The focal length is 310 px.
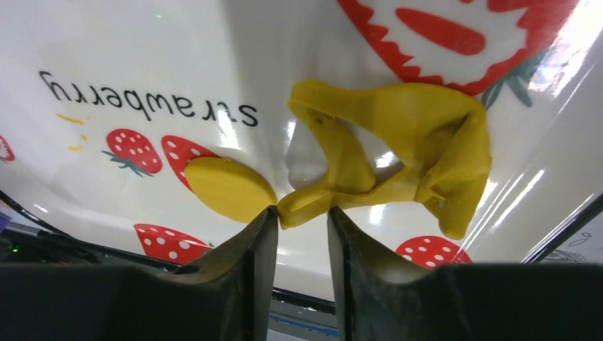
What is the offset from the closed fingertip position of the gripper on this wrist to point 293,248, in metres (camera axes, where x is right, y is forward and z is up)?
(-0.007, 0.057, -0.031)

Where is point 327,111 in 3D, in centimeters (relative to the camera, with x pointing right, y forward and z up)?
(0.8, 10.6, 2.1)

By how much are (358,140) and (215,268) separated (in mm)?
71

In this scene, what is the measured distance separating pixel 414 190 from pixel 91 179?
8.15 inches

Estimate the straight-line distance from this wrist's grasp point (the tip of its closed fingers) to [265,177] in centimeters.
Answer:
2.5

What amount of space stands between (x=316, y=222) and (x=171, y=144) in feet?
0.285

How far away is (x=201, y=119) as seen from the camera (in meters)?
0.135

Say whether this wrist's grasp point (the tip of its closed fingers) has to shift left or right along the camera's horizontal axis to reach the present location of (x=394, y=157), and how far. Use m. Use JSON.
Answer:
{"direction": "right", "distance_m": 0.036}

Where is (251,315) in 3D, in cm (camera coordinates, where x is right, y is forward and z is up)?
(-1.2, 7.2, -3.3)

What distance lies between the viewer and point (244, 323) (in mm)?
66

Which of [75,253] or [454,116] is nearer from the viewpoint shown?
[454,116]

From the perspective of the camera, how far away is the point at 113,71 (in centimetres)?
12.7

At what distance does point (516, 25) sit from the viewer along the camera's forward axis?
0.256ft

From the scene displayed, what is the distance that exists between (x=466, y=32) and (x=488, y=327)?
0.079 meters

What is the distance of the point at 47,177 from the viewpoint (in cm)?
22.3

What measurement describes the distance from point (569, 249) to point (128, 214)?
0.908 ft

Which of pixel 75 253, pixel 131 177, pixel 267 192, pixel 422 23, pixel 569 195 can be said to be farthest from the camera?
pixel 75 253

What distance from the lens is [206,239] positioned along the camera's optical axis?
0.766 feet

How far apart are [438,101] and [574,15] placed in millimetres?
36

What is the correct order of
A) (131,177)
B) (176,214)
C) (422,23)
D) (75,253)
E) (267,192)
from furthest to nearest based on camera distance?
(75,253)
(176,214)
(131,177)
(267,192)
(422,23)

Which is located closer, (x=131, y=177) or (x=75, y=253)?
(x=131, y=177)

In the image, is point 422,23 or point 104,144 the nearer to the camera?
point 422,23

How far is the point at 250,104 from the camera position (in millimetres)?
121

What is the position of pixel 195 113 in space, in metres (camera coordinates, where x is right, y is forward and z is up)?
(-0.047, 0.133, 0.026)

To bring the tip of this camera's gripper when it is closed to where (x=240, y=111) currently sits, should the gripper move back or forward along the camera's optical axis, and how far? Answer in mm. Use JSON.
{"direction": "back", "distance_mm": 24}

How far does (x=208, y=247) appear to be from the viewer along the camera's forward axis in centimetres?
24.4

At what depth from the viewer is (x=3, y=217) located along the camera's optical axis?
340mm
